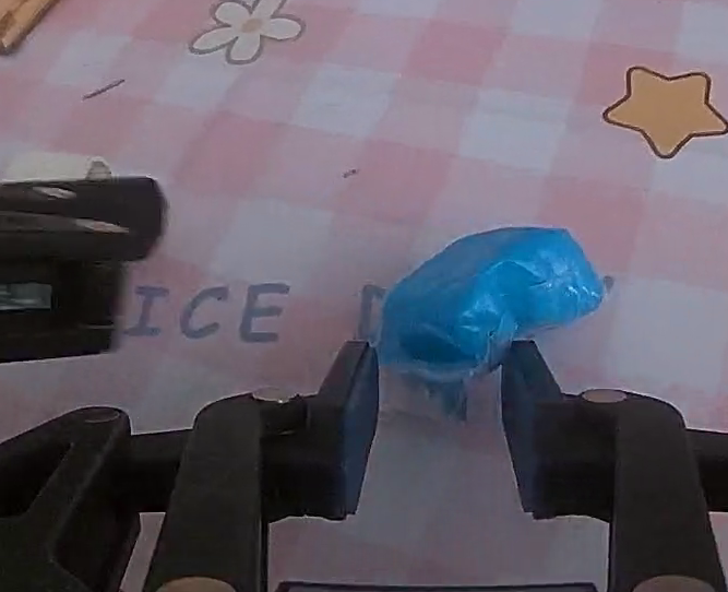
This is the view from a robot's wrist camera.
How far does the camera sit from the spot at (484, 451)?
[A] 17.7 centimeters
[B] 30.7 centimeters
A
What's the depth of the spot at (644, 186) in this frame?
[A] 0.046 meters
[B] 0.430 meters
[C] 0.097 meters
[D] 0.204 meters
D
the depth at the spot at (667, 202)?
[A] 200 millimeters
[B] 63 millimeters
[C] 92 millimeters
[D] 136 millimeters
A
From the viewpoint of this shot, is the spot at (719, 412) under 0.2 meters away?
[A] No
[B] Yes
B
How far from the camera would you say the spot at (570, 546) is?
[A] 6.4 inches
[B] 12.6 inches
A
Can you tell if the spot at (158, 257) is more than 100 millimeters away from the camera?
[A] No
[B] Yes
B
